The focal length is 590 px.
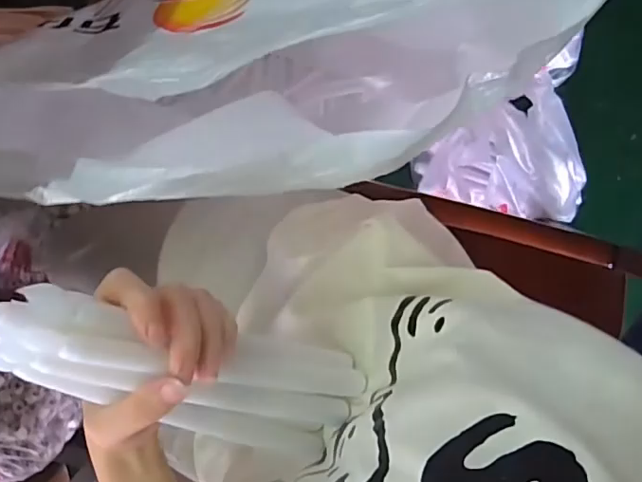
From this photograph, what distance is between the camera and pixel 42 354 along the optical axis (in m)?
0.220

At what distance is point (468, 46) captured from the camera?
605mm

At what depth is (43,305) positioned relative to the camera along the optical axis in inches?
8.65

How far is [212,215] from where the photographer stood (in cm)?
55.0
